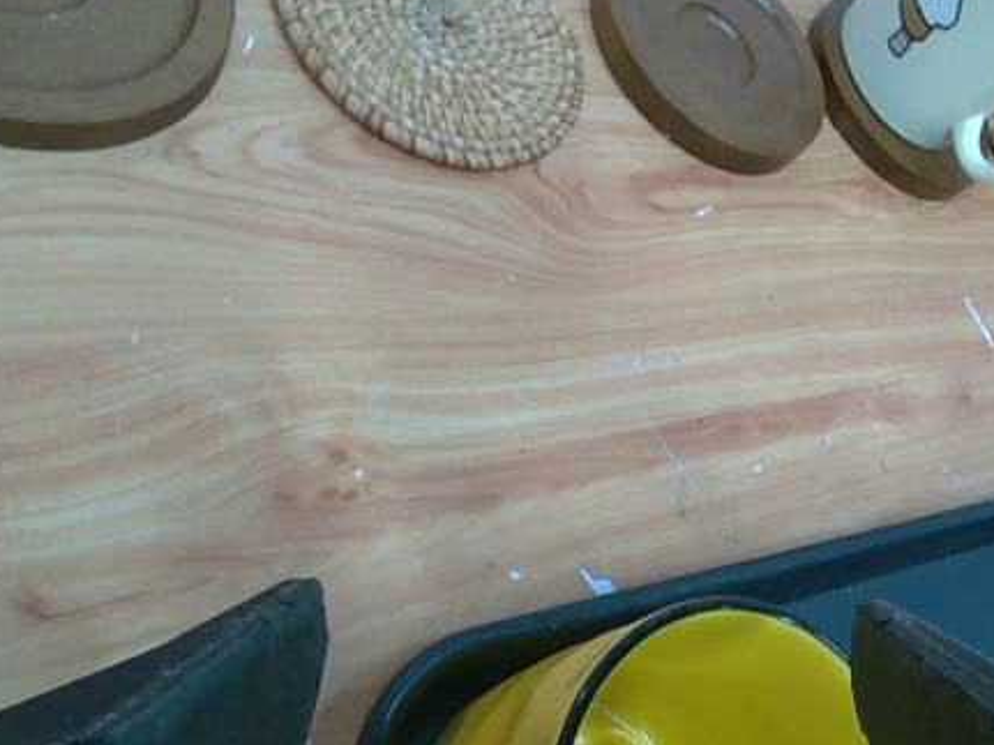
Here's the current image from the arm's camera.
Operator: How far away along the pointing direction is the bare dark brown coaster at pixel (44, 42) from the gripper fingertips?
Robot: 147 millimetres
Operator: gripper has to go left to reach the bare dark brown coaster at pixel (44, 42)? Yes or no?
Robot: yes
